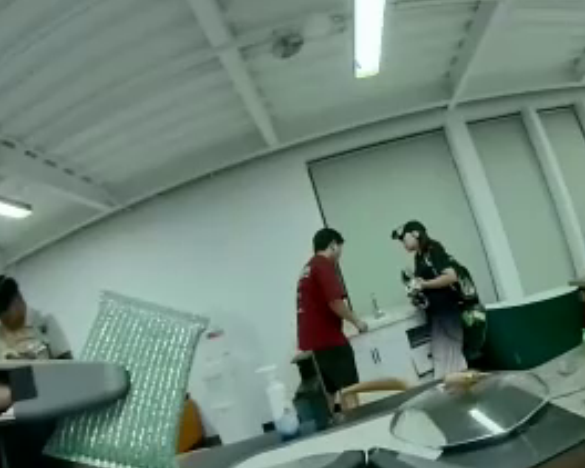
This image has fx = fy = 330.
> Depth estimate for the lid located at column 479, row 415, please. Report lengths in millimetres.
447 millimetres.
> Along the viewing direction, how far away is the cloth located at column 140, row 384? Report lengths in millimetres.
222 millimetres.
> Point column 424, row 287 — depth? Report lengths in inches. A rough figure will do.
90 inches.
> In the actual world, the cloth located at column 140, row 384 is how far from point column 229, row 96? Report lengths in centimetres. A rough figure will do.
294 centimetres.
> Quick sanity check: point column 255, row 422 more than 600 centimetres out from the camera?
No.
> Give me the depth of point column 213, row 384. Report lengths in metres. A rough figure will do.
2.98 metres.
